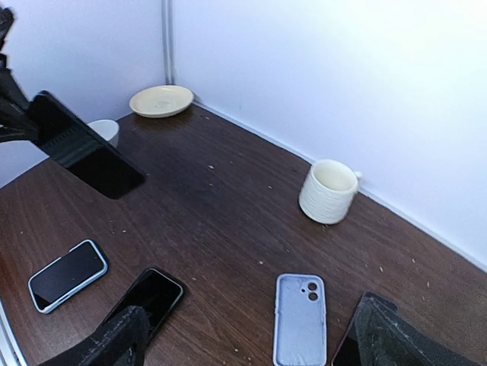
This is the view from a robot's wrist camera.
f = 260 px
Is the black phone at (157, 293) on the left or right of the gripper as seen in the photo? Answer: left
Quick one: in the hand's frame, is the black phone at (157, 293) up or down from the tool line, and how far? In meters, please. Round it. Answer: It's 0.20m down in the gripper's frame.
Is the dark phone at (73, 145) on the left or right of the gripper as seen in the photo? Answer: left
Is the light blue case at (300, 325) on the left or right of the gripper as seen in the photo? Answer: right
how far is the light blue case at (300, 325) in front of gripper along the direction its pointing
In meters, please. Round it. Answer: Approx. 0.16m.
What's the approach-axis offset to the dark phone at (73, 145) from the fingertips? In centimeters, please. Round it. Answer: 15cm along the approach axis.
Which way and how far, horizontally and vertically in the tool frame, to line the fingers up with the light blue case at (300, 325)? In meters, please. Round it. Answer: You'd move 0.08m right and 0.24m down.
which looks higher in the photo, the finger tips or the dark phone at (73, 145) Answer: In the photo, the dark phone at (73, 145) appears higher than the finger tips.
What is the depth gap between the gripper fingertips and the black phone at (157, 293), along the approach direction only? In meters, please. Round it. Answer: It's 0.19m.
